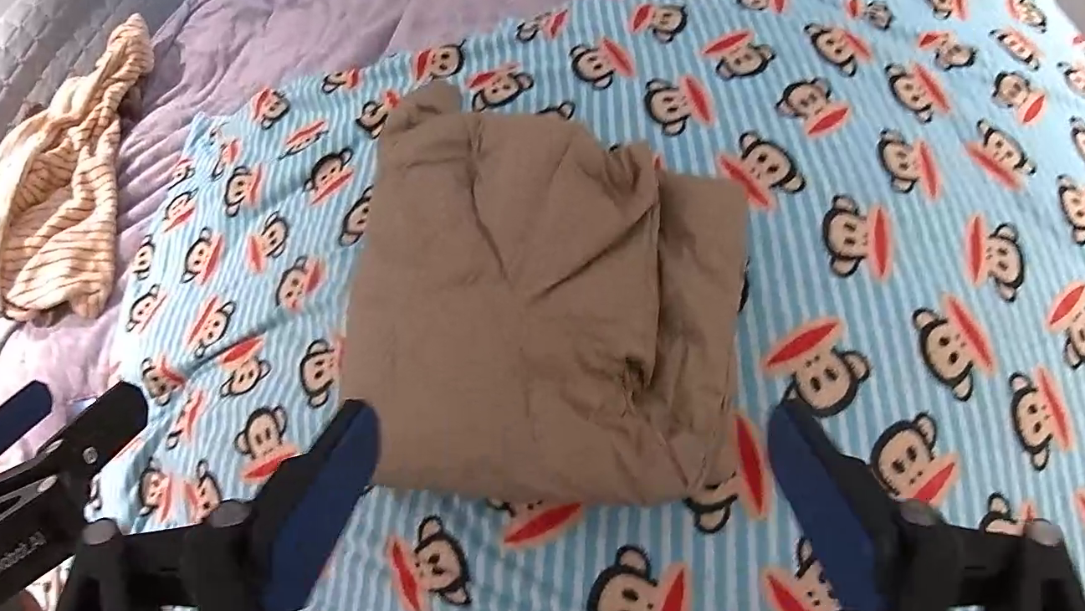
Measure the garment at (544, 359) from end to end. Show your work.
True size ≈ 27.4 cm
Edge pixels: (519, 510), (585, 127)
Apparent size = √((585 - 519)² + (510 - 127)²) = 389 px
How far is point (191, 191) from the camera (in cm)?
62.9
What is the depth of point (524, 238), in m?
0.343
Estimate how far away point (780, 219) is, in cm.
43.3
